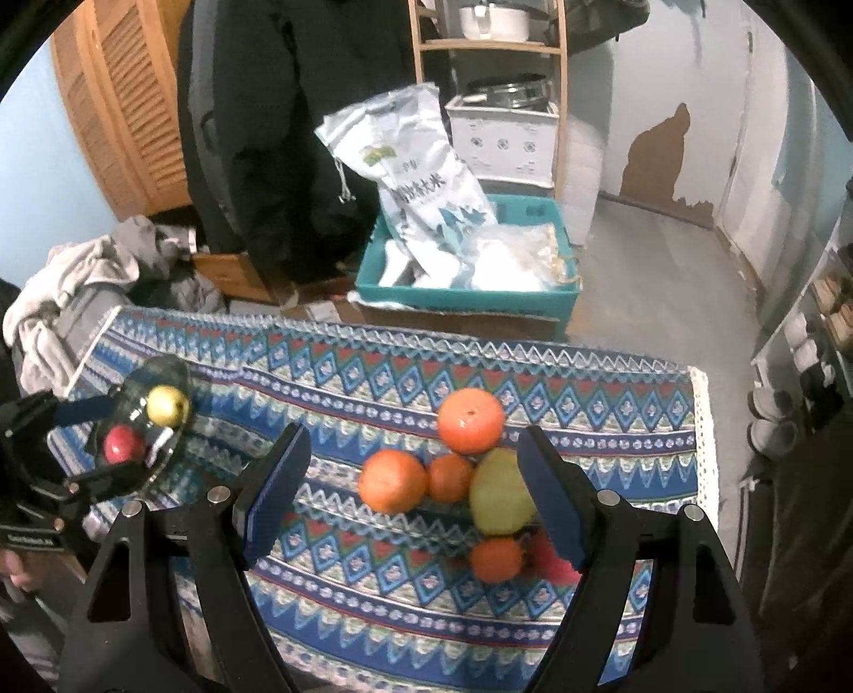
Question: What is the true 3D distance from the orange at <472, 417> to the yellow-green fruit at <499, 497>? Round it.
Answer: Around 0.08 meters

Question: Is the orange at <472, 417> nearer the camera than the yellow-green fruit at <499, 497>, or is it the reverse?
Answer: The yellow-green fruit

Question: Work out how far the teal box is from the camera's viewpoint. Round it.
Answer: Around 0.61 meters

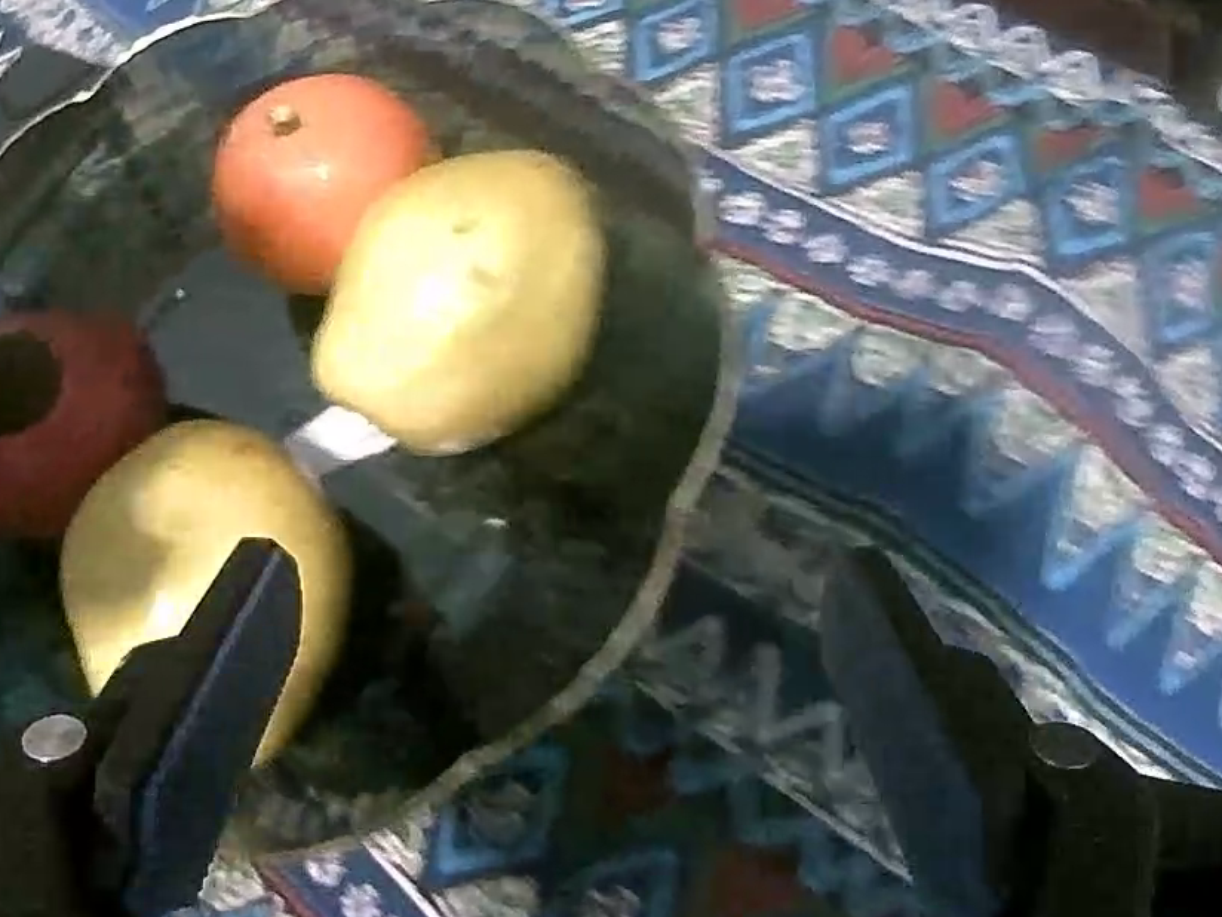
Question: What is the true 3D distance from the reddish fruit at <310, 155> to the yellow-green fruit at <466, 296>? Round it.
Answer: Around 0.07 meters

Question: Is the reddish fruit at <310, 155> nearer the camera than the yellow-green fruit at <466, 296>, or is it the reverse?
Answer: The yellow-green fruit

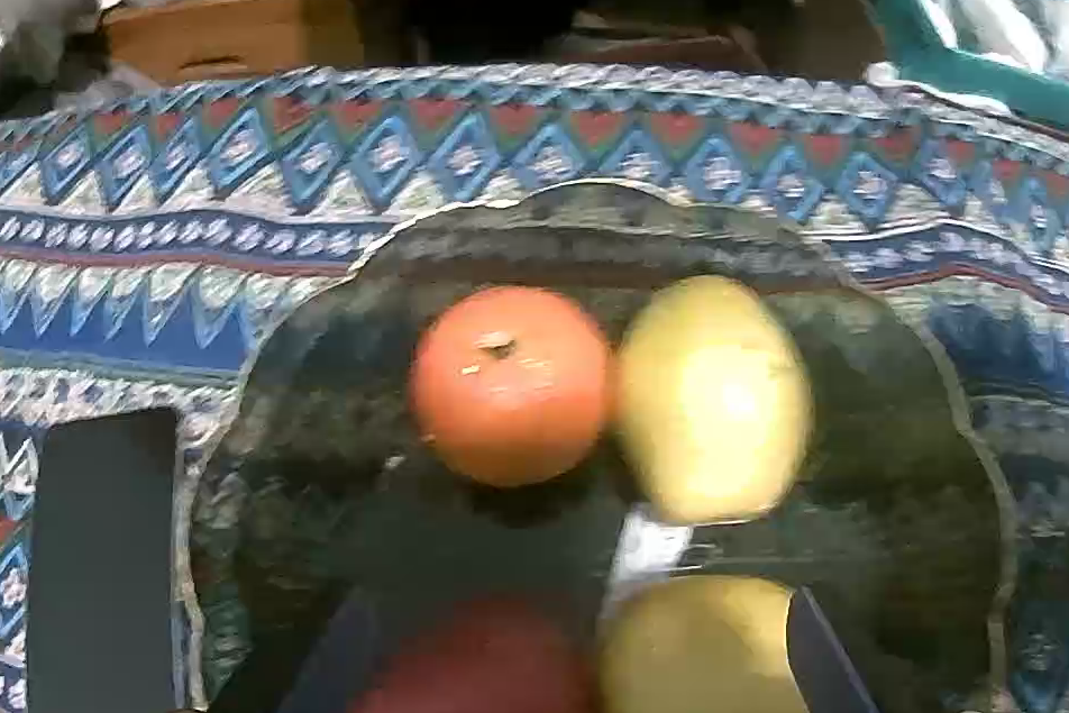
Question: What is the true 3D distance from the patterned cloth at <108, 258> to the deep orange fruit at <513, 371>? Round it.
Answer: Around 0.21 meters

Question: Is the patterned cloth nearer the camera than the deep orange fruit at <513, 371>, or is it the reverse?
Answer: The deep orange fruit

